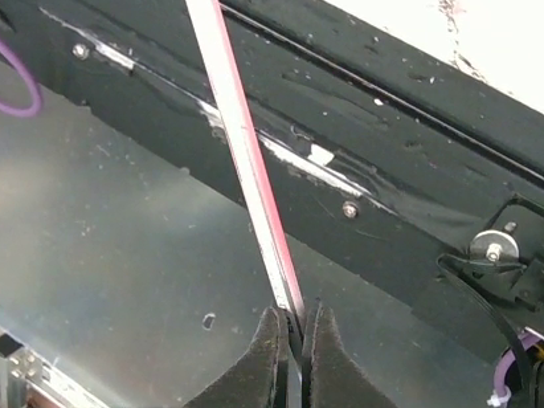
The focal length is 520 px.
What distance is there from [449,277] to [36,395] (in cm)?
64.5

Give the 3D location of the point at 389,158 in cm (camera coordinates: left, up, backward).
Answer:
(-7.4, 2.8, -32.5)

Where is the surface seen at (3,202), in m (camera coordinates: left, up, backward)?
(0.277, 0.001, -0.567)

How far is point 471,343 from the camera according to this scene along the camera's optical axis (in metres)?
0.34

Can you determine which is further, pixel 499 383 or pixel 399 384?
pixel 399 384

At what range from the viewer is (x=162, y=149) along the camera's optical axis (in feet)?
1.37

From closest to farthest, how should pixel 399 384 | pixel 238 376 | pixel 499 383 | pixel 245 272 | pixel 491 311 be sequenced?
pixel 238 376 < pixel 491 311 < pixel 499 383 < pixel 399 384 < pixel 245 272

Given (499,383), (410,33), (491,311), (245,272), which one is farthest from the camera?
(245,272)

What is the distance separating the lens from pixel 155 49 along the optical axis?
0.39 m

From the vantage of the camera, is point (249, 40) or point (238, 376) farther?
point (249, 40)

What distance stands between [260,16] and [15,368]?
58.6cm

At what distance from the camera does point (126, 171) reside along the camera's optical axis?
17.77 inches

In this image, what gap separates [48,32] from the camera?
429 mm

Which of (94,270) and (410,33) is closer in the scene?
(410,33)

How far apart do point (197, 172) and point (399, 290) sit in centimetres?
17.6

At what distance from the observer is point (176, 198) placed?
1.421 feet

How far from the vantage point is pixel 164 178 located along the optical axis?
16.97 inches

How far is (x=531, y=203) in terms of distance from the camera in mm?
289

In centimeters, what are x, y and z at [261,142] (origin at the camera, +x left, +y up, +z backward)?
(0.6, 4.2, -36.5)

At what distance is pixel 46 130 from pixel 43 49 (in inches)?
2.89

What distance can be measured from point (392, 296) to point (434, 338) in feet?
0.14

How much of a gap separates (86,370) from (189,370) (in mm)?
178

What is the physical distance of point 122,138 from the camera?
1.432 feet
